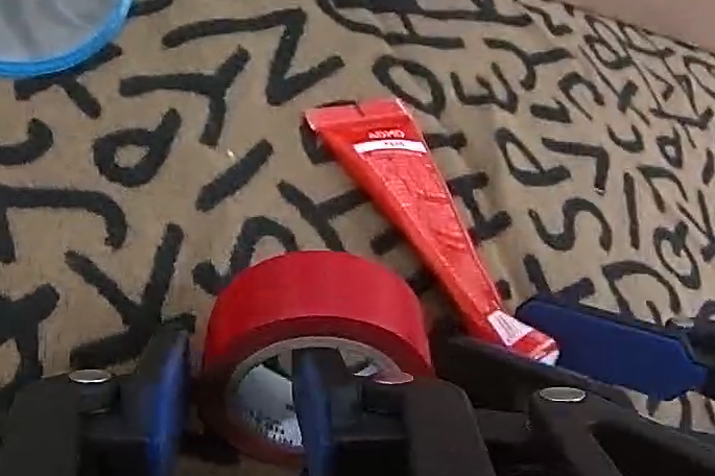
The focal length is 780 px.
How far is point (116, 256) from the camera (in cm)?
17.8
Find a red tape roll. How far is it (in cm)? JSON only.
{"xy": [309, 299], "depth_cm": 13.1}
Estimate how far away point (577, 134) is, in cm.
28.9
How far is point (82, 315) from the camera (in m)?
0.165
